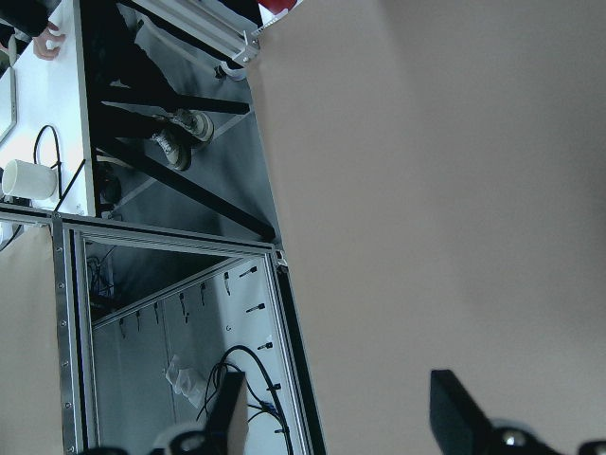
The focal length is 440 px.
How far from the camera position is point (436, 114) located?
0.488m

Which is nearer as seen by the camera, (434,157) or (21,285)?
(434,157)

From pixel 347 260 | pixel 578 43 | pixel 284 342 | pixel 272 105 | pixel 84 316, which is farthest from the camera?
pixel 284 342

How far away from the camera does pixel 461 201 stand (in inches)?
17.70

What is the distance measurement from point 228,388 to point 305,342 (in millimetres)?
409

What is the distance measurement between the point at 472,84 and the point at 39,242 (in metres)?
0.800

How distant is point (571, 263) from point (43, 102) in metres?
1.350

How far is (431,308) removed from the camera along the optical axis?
445 millimetres

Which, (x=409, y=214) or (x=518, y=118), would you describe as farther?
(x=409, y=214)

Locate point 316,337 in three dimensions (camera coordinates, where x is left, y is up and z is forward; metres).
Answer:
(-0.016, -0.127, 0.520)

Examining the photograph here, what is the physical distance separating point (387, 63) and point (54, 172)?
895 mm

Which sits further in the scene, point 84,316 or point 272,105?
point 84,316

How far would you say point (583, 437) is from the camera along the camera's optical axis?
1.136 feet

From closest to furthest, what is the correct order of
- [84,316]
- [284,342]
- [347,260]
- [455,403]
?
[455,403] → [347,260] → [84,316] → [284,342]

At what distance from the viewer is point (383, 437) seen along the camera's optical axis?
448 mm

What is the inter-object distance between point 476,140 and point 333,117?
7.66 inches

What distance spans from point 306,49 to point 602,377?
0.524m

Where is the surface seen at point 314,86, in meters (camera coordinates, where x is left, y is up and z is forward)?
(-0.016, 0.198, 0.608)

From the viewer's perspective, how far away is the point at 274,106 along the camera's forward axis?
64.8 cm

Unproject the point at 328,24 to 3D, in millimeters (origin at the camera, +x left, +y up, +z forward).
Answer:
(-34, 287, 615)

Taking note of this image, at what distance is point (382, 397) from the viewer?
456 mm

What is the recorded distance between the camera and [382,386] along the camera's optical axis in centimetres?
45.9

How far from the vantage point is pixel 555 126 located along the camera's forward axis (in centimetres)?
40.9
